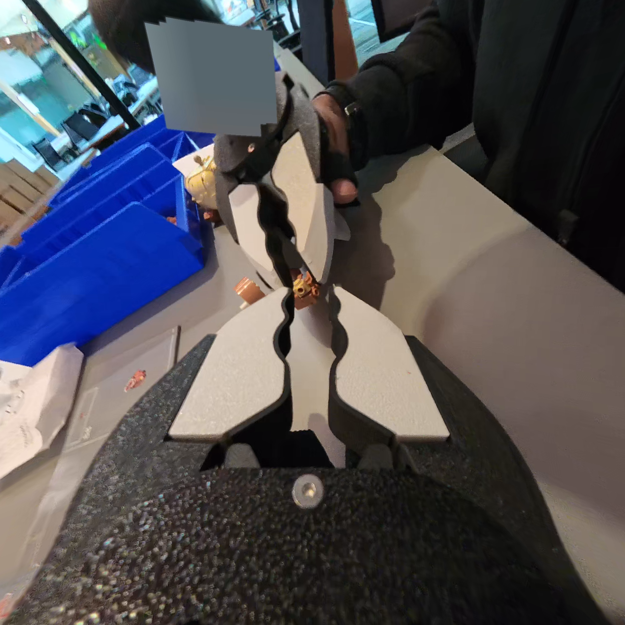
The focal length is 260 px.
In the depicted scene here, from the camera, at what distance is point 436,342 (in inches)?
6.69

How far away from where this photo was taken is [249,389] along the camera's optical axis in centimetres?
7.4

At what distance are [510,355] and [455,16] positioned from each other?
311mm

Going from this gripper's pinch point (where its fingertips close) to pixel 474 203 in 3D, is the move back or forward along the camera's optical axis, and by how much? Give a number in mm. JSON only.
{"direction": "forward", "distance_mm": 76}

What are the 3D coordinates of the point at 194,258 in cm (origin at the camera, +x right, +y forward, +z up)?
(-14.5, 32.2, 6.6)

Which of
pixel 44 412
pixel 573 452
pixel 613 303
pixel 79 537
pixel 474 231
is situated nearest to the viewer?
pixel 79 537

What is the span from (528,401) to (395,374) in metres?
0.106

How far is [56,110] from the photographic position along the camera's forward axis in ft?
15.085

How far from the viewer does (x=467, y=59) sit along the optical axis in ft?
0.833

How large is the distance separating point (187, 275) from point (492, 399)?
338 millimetres

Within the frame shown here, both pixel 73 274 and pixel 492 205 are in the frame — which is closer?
pixel 492 205

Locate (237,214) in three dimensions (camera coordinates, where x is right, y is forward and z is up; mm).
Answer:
(-53, 185, 69)

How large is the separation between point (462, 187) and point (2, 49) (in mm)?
7714

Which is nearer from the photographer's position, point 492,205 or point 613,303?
point 613,303

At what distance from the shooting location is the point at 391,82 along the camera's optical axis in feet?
0.781

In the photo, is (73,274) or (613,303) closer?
(613,303)

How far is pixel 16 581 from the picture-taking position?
161 mm

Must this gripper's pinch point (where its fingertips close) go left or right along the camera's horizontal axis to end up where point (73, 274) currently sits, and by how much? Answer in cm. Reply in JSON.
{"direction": "left", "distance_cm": 25.2}

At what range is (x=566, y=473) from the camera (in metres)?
0.116

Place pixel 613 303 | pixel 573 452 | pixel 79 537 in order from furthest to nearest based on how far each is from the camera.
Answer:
pixel 613 303 > pixel 573 452 > pixel 79 537

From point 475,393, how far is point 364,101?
25.8cm

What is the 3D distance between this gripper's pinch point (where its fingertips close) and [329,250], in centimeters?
3.0

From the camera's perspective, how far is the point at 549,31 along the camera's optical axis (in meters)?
0.139

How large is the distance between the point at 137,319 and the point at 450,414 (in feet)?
1.211

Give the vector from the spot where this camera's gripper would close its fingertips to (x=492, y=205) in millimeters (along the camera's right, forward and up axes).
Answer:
(145, 68, 75)

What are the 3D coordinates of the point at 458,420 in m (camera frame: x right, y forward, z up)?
(0.037, 0.066, -0.027)

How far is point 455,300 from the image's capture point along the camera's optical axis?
0.591 ft
